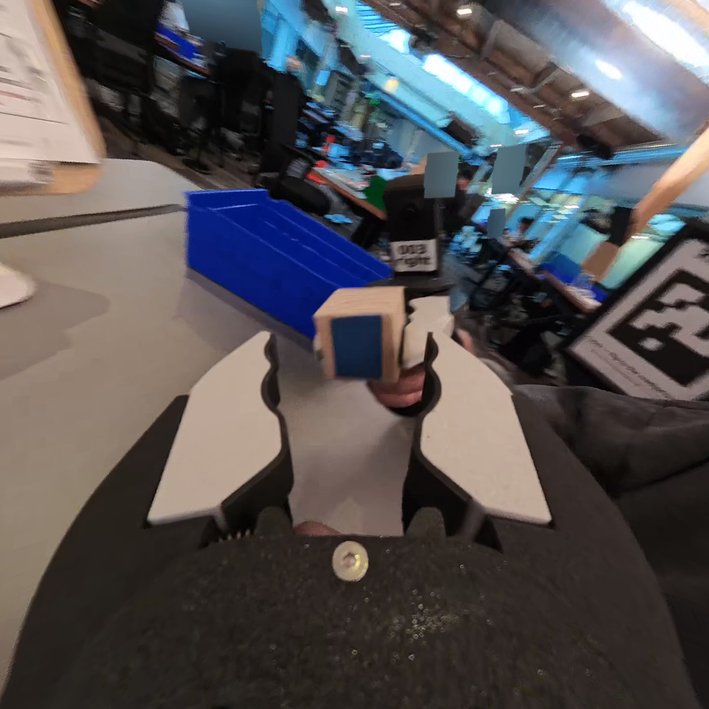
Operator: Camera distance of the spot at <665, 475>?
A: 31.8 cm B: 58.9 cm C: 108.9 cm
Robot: A
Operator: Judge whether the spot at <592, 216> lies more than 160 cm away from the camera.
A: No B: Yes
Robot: B
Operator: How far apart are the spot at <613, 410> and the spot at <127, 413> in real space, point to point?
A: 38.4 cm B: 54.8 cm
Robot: B
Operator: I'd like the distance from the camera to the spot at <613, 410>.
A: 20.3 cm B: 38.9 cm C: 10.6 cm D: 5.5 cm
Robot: B
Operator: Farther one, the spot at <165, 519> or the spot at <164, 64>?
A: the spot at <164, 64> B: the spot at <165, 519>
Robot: A
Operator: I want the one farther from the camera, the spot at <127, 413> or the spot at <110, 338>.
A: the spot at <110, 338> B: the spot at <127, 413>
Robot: A
